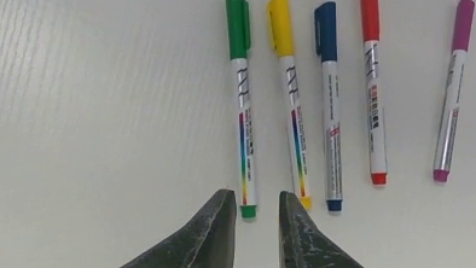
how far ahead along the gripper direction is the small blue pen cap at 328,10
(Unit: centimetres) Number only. 19.7
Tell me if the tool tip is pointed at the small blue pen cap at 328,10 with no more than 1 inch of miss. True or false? False
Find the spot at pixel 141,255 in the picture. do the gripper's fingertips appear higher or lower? Higher
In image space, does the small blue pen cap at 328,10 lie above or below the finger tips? Above
